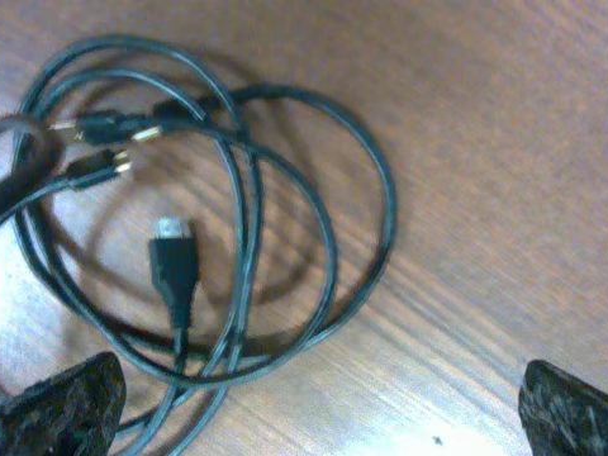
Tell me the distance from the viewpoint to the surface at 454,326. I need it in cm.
19.3 centimetres

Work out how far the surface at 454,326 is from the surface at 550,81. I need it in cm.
12.5 centimetres

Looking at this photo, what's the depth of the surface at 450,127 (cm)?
19.3 centimetres

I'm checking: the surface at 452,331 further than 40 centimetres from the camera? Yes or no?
no

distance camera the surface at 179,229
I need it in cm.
20.6 centimetres

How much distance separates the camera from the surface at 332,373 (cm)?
19.9 centimetres

